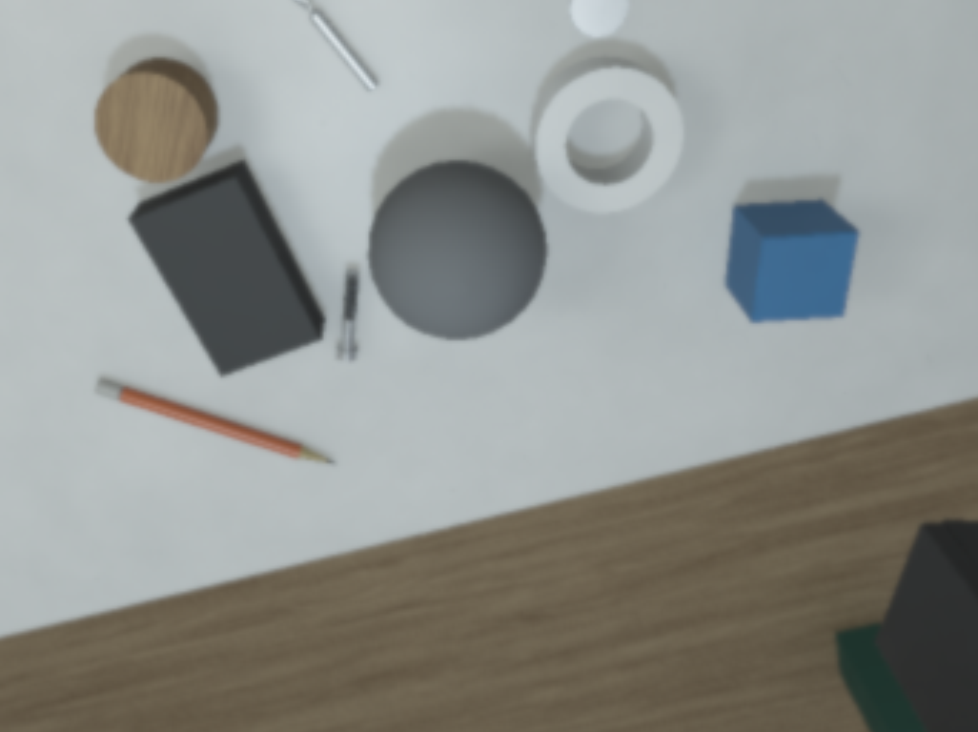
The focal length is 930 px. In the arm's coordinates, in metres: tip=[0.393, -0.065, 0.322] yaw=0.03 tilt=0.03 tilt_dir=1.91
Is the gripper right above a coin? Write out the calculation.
Coin: pixel (599, 7)
Spot straight below the gripper: (395, 49)
Gap right in the image ≈ 0.073 m
Gap up in the image ≈ 0.016 m
Image right, in the arm's axes = (cos(yaw), sin(yaw)) = (cos(0.03), sin(0.03)) = (1.000, 0.030)
Image up, in the arm's axes = (-sin(yaw), cos(yaw)) = (-0.030, 1.000)
Move = gap right × image right + gap up × image up = 0.073 × (1.000, 0.030) + 0.016 × (-0.030, 1.000) = (0.073, 0.018) m
Target = tip + move = (0.393, -0.065) + (0.073, 0.018) = (0.466, -0.047) m
Distance to move = √(0.073² + 0.018²) = 0.075 m
Lined up (within 0.02 m)? 0.075 ≥ 0.02, so no
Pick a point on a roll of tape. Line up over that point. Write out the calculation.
Roll of tape: pixel (636, 164)
Spot straight below the gripper: (395, 49)
Gap right in the image ≈ 0.091 m
Gap up in the image ≈ -0.038 m
Image right, in the arm's axes = (cos(yaw), sin(yaw)) = (cos(0.03), sin(0.03)) = (1.000, 0.030)
Image up, in the arm's axes = (-sin(yaw), cos(yaw)) = (-0.030, 1.000)
Move = gap right × image right + gap up × image up = 0.091 × (1.000, 0.030) + (-0.038) × (-0.030, 1.000) = (0.092, -0.035) m
Target = tip + move = (0.393, -0.065) + (0.092, -0.035) = (0.485, -0.100) m
Distance to move = √(0.092² + (-0.035)²) = 0.098 m
Lined up before the move (within 0.02 m)? 0.098 ≥ 0.02, so no
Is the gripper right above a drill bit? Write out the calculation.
Drill bit: pixel (307, 4)
Spot straight below the gripper: (395, 49)
Gap right in the image ≈ -0.031 m
Gap up in the image ≈ 0.015 m
Image right, in the arm's axes = (cos(yaw), sin(yaw)) = (cos(0.03), sin(0.03)) = (1.000, 0.030)
Image up, in the arm's axes = (-sin(yaw), cos(yaw)) = (-0.030, 1.000)
Move = gap right × image right + gap up × image up = -0.031 × (1.000, 0.030) + 0.015 × (-0.030, 1.000) = (-0.031, 0.014) m
Target = tip + move = (0.393, -0.065) + (-0.031, 0.014) = (0.362, -0.051) m
Distance to move = √((-0.031)² + 0.014²) = 0.034 m
Lined up (within 0.02 m)? 0.034 ≥ 0.02, so no
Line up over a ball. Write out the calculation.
Ball: pixel (456, 250)
Spot straight below the gripper: (395, 49)
Gap right in the image ≈ 0.021 m
Gap up in the image ≈ -0.053 m
Image right, in the arm's axes = (cos(yaw), sin(yaw)) = (cos(0.03), sin(0.03)) = (1.000, 0.030)
Image up, in the arm's axes = (-sin(yaw), cos(yaw)) = (-0.030, 1.000)
Move = gap right × image right + gap up × image up = 0.021 × (1.000, 0.030) + (-0.053) × (-0.030, 1.000) = (0.023, -0.052) m
Target = tip + move = (0.393, -0.065) + (0.023, -0.052) = (0.416, -0.117) m
Distance to move = √(0.023² + (-0.052)²) = 0.057 m
Lined up before the move (within 0.02 m)? 0.057 ≥ 0.02, so no
